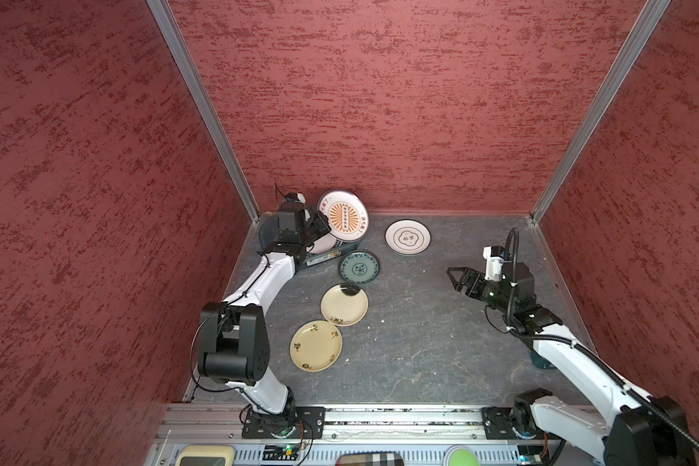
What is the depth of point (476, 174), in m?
1.13
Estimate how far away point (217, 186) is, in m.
1.01
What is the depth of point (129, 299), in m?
0.65
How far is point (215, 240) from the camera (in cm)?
99.3
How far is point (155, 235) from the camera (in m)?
0.73
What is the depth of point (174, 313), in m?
0.79
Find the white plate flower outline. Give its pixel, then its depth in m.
(403, 237), 1.164 m
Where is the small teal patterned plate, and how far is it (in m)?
(357, 266), 1.074 m
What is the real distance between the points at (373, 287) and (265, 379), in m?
0.51
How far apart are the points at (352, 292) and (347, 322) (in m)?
0.11
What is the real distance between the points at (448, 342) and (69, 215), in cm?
91.7
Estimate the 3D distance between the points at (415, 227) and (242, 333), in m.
0.83
